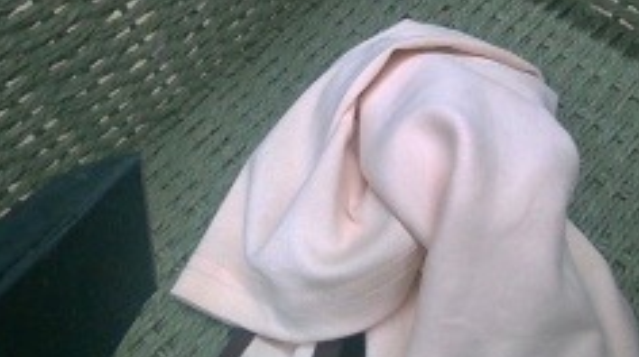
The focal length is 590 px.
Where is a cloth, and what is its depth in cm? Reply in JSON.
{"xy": [391, 233], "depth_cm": 19.2}
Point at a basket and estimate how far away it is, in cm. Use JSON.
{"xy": [139, 33], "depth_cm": 23.8}
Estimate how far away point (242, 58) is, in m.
0.302
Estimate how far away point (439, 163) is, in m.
0.191
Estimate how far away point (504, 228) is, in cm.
18.3
